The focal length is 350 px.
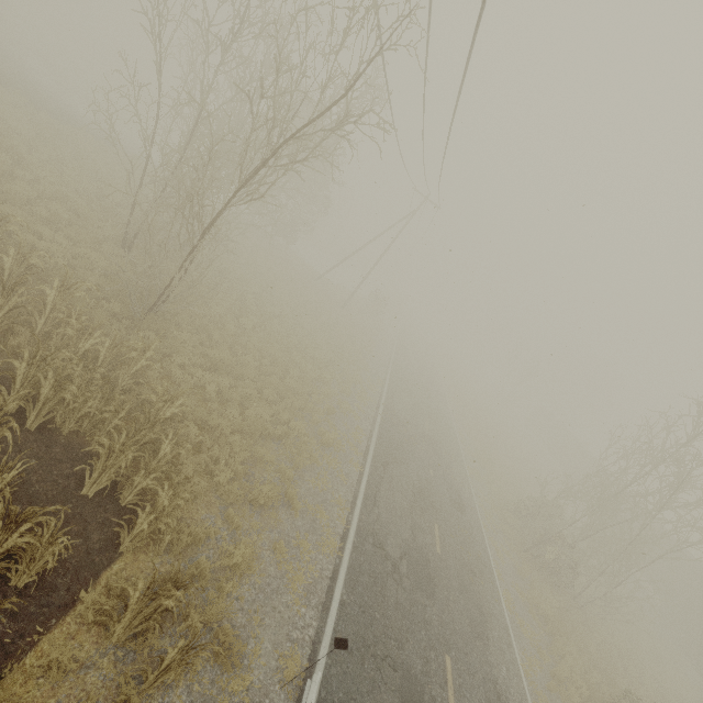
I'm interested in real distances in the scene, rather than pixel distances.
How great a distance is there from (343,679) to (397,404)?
628 inches

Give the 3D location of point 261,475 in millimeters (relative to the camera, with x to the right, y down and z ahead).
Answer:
(-2543, 3510, 9984)

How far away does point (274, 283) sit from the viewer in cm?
2330

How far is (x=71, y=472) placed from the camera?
22.3 ft

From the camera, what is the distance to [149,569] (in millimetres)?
6414

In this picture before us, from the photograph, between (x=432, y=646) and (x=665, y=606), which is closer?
(x=432, y=646)

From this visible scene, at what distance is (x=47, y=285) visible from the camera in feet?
31.3

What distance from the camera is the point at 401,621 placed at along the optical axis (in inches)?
361

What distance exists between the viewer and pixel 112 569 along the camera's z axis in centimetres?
611

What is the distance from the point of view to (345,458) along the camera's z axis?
45.0 ft

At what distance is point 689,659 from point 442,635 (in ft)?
95.2

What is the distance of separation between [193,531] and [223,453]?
239cm

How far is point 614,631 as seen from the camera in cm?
1859

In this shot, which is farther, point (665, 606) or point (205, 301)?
point (665, 606)

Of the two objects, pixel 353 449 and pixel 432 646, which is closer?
pixel 432 646

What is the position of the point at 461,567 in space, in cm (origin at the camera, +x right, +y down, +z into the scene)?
(414, 809, 1317)

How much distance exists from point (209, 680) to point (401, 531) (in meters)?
7.70

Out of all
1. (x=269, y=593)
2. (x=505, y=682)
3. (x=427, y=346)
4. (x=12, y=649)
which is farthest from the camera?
(x=427, y=346)

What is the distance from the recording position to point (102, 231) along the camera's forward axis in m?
13.5

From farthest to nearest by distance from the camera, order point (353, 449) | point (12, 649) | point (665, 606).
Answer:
point (665, 606) → point (353, 449) → point (12, 649)

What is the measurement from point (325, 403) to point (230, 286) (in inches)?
314
